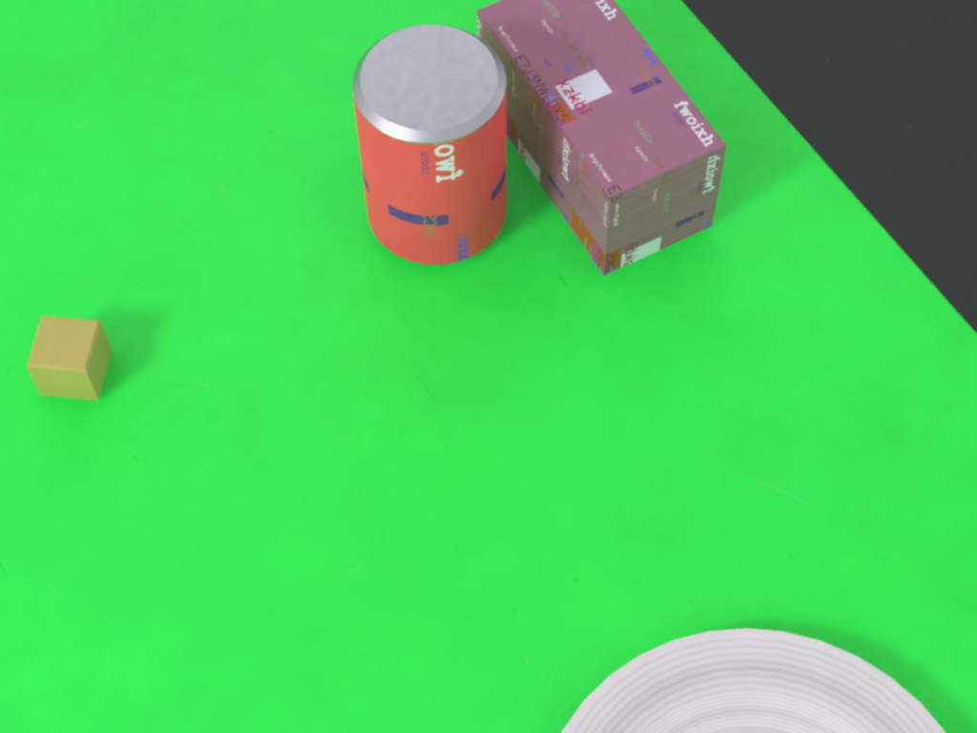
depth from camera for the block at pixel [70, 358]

The camera is 81.8cm from the block at pixel [70, 358].

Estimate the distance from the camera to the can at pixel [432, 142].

78.8cm, roughly.

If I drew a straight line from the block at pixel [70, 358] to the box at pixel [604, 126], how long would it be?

Around 28.7cm.

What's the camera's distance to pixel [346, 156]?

Roughly 91.8cm from the viewpoint.

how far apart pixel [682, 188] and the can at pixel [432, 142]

13.7cm

